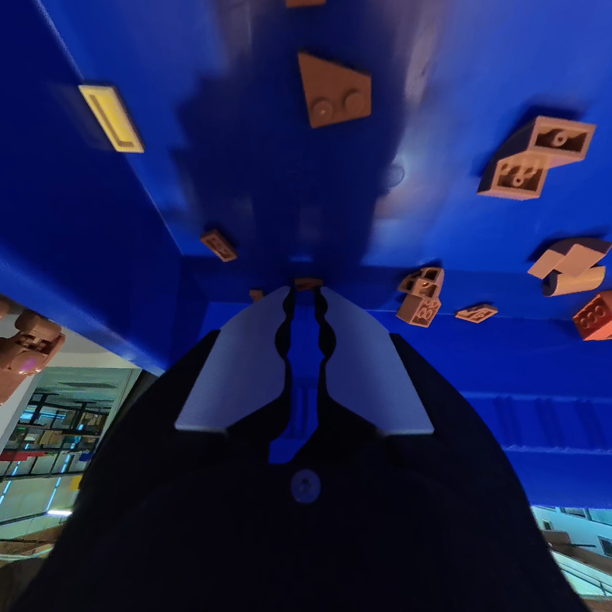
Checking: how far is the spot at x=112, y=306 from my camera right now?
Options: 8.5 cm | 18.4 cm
8.5 cm
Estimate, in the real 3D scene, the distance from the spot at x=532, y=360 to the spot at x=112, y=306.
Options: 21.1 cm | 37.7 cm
21.1 cm
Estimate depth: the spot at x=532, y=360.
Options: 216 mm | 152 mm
152 mm
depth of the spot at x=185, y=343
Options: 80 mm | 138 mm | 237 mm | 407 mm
138 mm
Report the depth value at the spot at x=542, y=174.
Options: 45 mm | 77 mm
77 mm
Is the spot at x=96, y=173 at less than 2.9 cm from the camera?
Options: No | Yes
No
